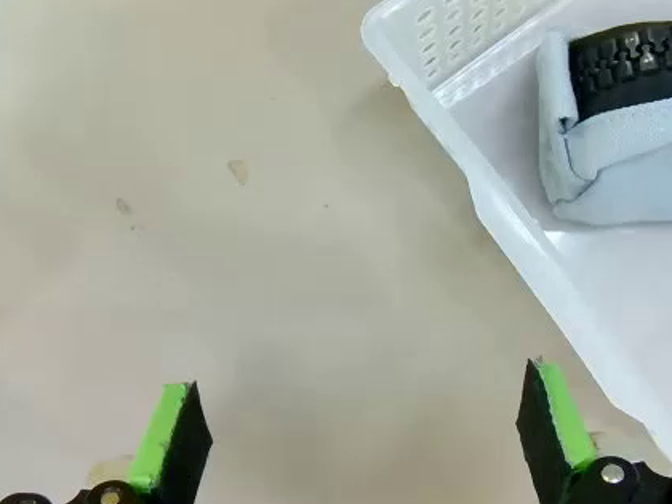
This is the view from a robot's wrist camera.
The range from the camera to the spot at pixel [28, 186] is 28 centimeters.
The spot at pixel [629, 322] is at a depth of 23 centimeters.
From the viewpoint of this photo, the table at [221, 141] is 26 centimeters away.
The estimated depth of the spot at pixel [544, 245] from the camera is 17 centimeters.
